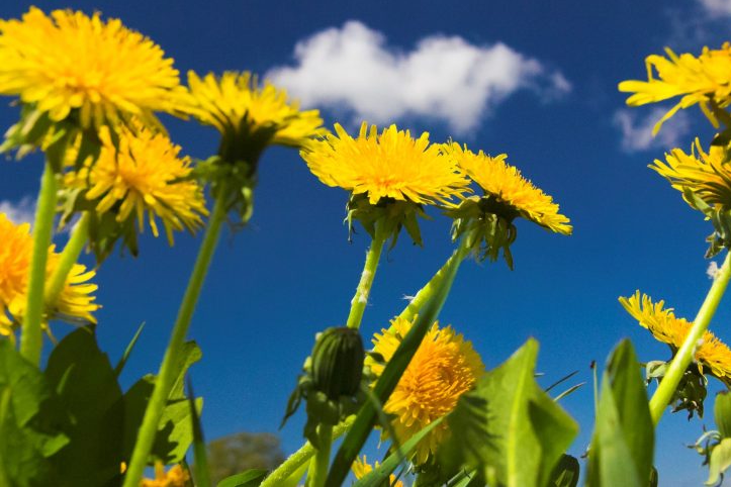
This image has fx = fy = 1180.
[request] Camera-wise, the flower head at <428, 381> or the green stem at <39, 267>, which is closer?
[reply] green stem
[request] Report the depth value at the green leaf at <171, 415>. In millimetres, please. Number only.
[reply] 280
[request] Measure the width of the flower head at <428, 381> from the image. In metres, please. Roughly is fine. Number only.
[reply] 0.04
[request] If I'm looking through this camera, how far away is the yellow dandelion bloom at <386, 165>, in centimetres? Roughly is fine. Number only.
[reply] 33
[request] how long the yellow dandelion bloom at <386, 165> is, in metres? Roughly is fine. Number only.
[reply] 0.05
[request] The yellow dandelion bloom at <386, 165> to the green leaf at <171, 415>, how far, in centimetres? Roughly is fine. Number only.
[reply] 9
